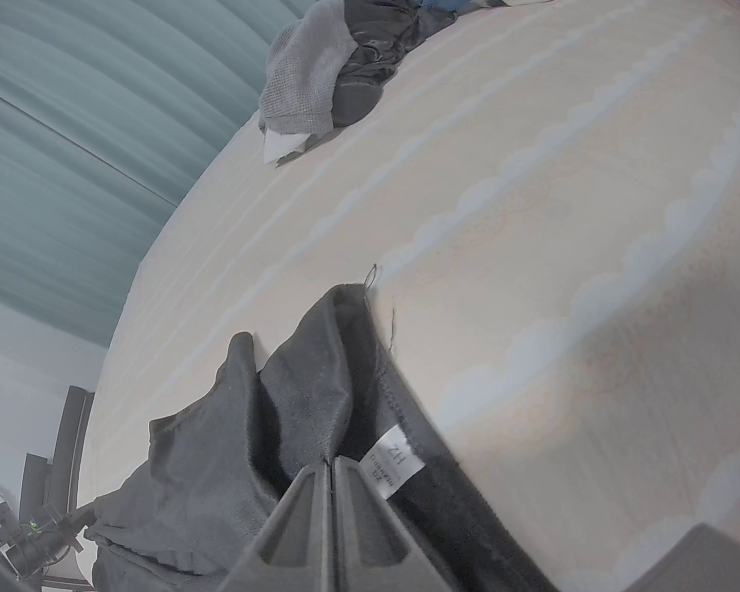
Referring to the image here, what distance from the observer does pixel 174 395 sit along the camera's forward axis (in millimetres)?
221

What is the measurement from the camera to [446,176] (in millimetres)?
152

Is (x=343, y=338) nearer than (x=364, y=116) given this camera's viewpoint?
Yes

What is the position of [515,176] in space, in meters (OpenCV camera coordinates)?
(0.075, -0.061, 0.126)

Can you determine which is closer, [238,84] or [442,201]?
[442,201]

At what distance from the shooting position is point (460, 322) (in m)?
0.108

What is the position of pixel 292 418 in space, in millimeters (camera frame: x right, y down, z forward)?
(-36, 58, 115)

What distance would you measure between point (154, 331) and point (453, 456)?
49.1 centimetres

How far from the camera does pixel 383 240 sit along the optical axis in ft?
0.510

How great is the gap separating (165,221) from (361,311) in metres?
1.821

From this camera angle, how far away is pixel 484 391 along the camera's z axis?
9.1 centimetres

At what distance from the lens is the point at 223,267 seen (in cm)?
27.4

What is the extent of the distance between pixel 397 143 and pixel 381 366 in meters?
0.171

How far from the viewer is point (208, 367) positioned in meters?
0.200

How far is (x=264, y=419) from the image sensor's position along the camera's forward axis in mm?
126

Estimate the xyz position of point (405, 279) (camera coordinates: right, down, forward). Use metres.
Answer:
(0.018, -0.008, 0.134)

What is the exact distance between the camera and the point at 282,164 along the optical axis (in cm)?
32.5

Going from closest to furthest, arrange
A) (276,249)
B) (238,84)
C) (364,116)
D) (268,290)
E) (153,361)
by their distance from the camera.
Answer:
1. (268,290)
2. (276,249)
3. (364,116)
4. (153,361)
5. (238,84)

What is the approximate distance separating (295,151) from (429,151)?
0.218m

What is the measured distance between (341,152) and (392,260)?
0.513 ft

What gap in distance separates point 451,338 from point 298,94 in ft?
0.889

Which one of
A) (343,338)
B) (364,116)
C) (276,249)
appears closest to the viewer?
(343,338)

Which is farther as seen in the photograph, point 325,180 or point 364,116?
point 364,116
